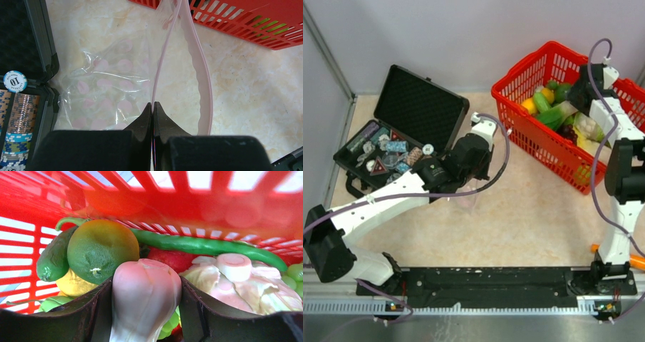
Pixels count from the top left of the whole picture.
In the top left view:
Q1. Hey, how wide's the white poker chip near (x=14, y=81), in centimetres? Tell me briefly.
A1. Close to 4.0 centimeters.

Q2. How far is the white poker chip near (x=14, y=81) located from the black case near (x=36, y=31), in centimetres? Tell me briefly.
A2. approx 11.3 centimeters

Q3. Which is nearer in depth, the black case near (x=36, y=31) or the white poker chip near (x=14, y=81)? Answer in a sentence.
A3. The black case is in front.

